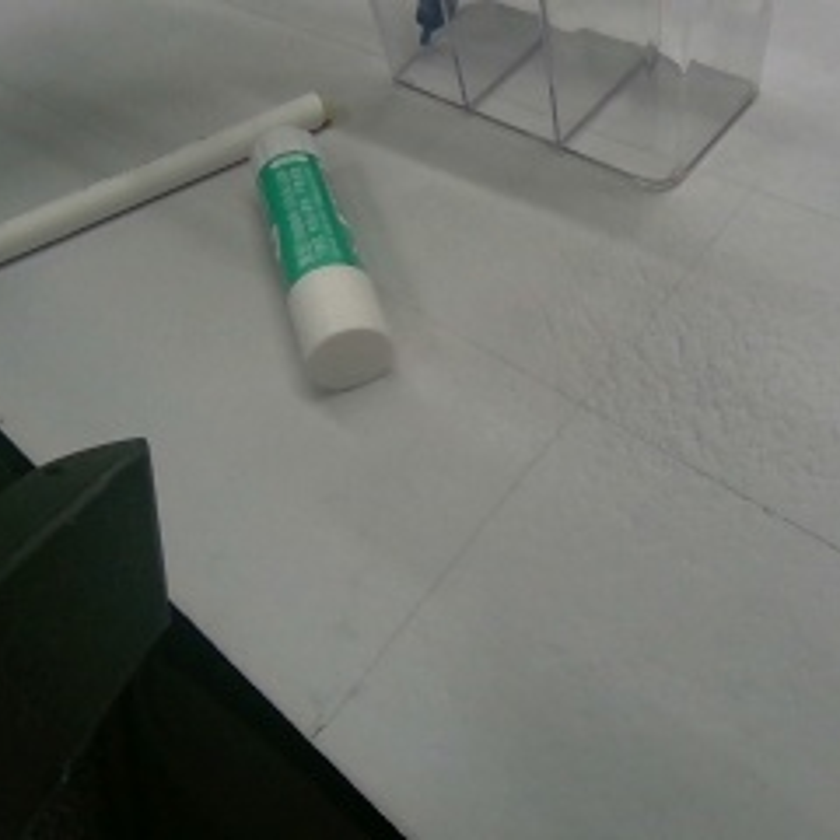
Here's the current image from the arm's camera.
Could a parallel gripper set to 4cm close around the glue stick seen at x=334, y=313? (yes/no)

Yes.

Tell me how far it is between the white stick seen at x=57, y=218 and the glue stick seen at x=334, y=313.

14.3cm or so.

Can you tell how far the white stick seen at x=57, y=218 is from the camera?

Approximately 28.1cm.

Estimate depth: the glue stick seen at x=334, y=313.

It's about 20.9cm away.

